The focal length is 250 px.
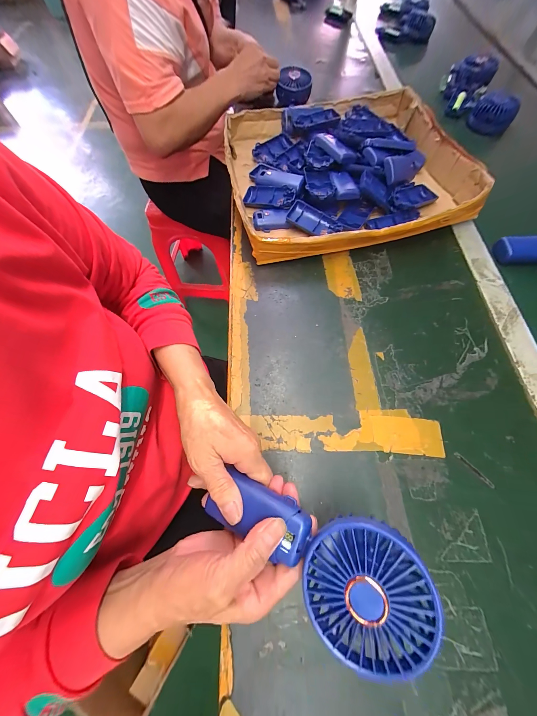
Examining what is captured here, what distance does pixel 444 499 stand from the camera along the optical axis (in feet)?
0.938

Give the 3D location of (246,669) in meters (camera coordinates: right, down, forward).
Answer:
(-0.021, 0.294, 0.235)

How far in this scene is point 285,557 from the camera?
0.655 feet

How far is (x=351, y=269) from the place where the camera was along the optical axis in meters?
0.415

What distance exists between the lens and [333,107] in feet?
1.693

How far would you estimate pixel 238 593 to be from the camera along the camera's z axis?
0.188 metres

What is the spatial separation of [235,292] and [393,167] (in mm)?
341

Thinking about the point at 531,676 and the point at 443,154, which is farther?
the point at 443,154

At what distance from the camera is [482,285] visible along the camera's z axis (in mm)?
390

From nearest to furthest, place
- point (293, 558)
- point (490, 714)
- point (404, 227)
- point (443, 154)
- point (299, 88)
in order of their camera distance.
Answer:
point (293, 558)
point (490, 714)
point (404, 227)
point (443, 154)
point (299, 88)

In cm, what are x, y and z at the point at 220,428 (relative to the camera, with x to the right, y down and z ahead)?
(-4.5, 6.6, 23.3)

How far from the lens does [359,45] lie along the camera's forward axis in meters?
0.645

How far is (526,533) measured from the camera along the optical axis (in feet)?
0.884

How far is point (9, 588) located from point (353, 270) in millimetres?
488

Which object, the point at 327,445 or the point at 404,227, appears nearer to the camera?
the point at 327,445

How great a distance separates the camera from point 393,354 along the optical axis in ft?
1.166

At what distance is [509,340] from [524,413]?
105 millimetres

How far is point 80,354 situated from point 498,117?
86.2 centimetres

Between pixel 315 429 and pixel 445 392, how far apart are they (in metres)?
0.185

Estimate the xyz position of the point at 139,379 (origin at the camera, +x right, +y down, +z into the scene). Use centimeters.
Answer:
(-12.7, 2.2, 24.3)

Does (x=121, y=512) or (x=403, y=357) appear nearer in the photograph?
(x=121, y=512)

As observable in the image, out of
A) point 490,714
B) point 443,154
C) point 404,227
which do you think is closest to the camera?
point 490,714

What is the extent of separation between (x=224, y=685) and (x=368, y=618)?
18.0cm
